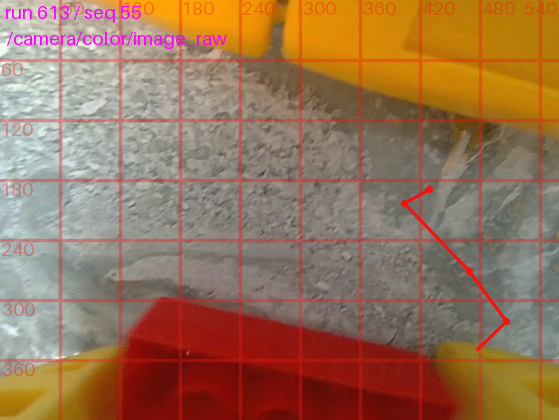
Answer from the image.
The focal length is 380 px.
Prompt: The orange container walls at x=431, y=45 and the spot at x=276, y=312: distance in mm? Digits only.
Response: 66

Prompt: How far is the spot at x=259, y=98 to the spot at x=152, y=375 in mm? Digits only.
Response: 64

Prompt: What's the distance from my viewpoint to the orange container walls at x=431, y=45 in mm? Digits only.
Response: 49

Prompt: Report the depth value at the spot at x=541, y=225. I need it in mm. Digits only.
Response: 88

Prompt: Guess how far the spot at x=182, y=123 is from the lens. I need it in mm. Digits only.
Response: 85

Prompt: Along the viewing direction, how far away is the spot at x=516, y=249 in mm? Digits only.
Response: 89

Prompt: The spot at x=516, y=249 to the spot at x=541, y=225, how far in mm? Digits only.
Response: 8

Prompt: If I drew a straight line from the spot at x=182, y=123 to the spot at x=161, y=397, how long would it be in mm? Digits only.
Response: 60

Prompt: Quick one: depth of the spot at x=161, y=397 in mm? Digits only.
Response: 78

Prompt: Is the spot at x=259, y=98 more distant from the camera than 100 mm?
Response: no

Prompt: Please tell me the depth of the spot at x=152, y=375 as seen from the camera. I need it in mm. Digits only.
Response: 77

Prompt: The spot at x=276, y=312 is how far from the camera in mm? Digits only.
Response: 91

